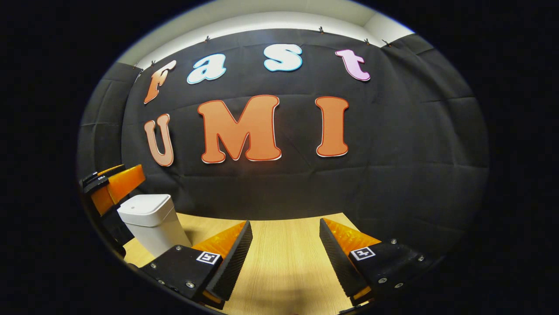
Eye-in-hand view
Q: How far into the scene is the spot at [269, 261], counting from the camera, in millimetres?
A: approx. 370 mm
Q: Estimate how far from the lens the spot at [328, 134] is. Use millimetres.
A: approx. 555 mm
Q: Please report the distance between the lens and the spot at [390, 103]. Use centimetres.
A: approx. 50.5 cm
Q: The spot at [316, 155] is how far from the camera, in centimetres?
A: approx. 57.5 cm
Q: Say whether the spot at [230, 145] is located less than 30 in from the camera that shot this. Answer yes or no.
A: yes
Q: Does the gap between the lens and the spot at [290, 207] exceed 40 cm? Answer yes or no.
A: yes
